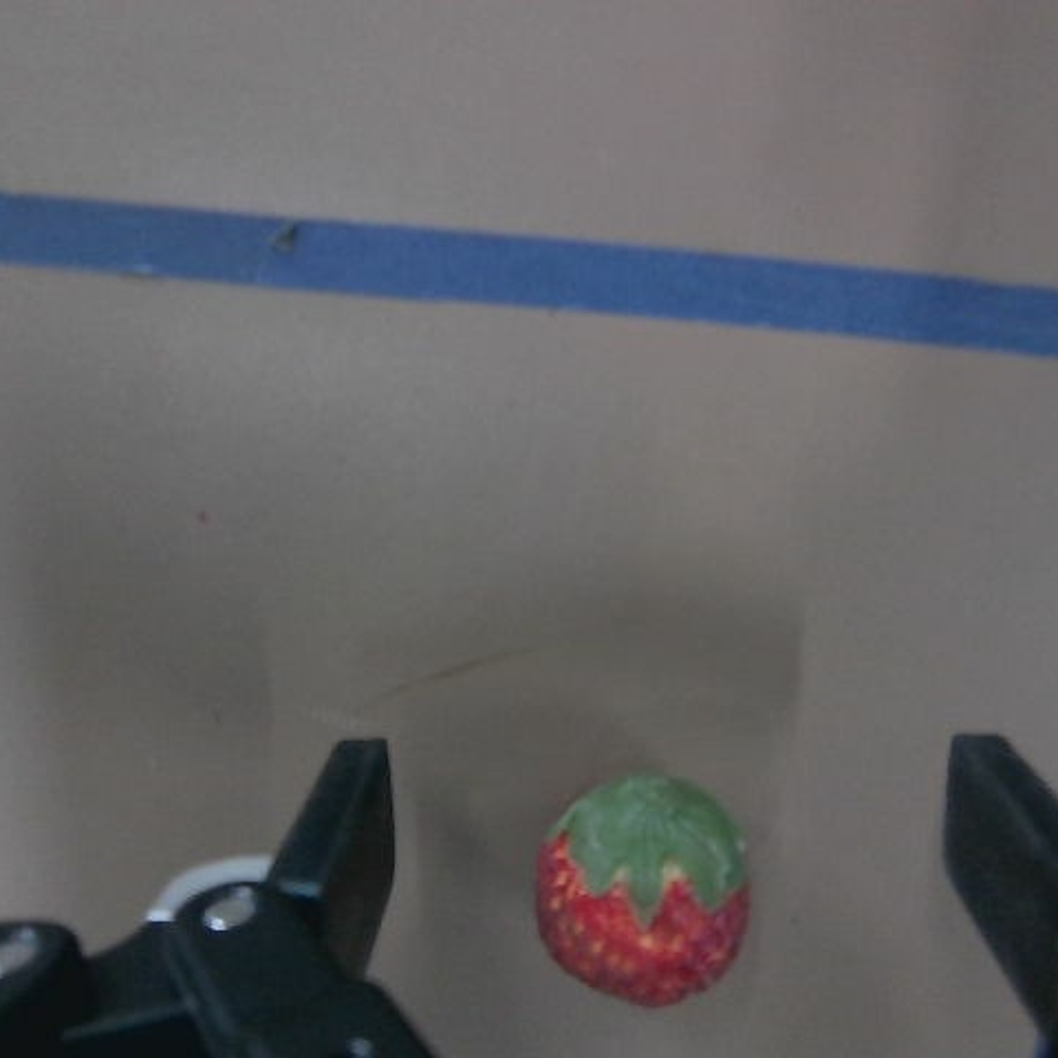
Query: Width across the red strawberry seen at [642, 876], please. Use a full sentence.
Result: To grasp the red strawberry seen at [642, 876], the gripper must open about 0.031 m.
